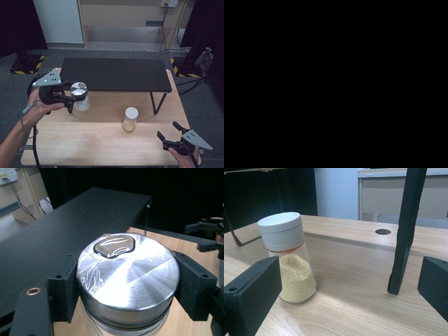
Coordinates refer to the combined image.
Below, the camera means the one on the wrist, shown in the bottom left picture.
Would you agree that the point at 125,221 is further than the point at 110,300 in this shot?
Yes

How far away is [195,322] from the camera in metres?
0.444

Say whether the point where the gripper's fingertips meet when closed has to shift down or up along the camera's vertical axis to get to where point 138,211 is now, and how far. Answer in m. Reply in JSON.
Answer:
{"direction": "up", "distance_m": 0.095}

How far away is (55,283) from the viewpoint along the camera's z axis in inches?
2.71

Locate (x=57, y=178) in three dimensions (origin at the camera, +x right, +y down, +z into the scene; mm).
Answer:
(-545, -741, 1507)

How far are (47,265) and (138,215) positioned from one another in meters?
0.209

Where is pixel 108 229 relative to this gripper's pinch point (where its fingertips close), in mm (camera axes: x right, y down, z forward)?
(-14, -50, 172)

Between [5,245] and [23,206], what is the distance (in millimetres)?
1691

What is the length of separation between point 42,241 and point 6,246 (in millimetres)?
61

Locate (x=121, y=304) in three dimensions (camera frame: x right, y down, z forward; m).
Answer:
(0.004, 0.023, 0.068)

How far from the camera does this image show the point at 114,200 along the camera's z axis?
37.7 cm

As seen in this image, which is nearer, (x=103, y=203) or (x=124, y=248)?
(x=124, y=248)

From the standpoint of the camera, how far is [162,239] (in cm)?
76.2

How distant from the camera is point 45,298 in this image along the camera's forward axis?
6.2cm

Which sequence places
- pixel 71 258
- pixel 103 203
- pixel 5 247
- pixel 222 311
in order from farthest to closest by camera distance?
1. pixel 103 203
2. pixel 5 247
3. pixel 71 258
4. pixel 222 311

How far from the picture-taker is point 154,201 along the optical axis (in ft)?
4.011

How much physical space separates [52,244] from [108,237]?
0.187m

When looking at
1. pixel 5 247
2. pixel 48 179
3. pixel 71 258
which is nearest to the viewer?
pixel 71 258

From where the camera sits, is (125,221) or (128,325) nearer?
(128,325)

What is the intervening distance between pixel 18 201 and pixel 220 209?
1834 mm

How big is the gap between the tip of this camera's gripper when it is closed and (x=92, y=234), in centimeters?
17.4

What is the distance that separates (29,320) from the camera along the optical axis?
0.052m

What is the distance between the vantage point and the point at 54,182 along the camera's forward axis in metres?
1.524

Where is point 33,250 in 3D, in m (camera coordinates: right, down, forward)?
(-0.131, -0.003, 0.250)

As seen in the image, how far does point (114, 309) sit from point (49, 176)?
1.720 meters

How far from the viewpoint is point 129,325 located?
0.072m

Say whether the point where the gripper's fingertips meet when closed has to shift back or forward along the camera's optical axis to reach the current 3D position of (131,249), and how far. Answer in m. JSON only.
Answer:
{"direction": "back", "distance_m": 0.022}
